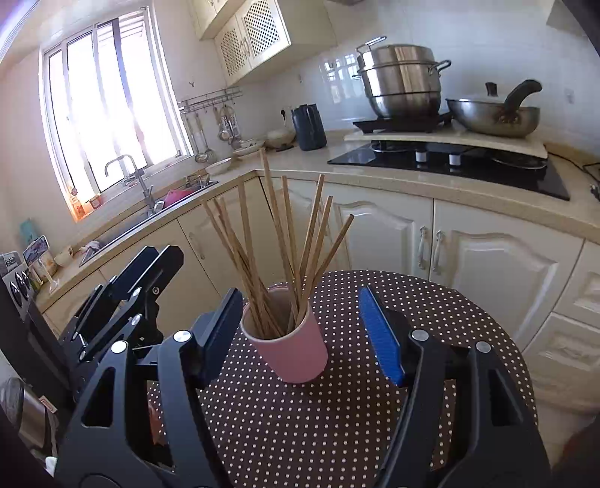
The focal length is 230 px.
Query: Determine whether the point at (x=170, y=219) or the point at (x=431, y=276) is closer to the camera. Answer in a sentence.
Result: It looks like the point at (x=431, y=276) is nearer.
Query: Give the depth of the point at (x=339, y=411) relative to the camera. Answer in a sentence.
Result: It's 0.211 meters away.
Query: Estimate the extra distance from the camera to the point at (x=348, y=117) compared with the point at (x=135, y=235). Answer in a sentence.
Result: The point at (x=348, y=117) is 0.438 meters farther back.
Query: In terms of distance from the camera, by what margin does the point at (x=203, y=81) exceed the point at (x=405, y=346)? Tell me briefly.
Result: About 1.164 meters.
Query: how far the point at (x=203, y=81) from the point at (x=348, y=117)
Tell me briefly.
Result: roughly 1.007 meters
